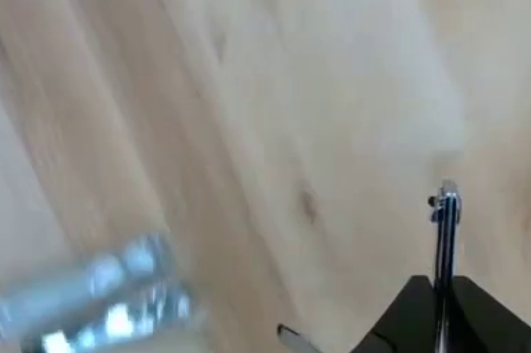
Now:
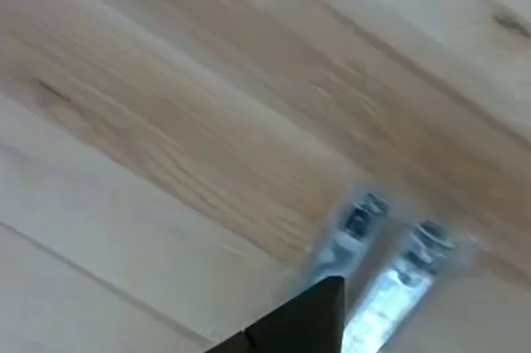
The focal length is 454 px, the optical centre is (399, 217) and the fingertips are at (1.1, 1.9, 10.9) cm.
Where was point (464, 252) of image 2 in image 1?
[194, 321]
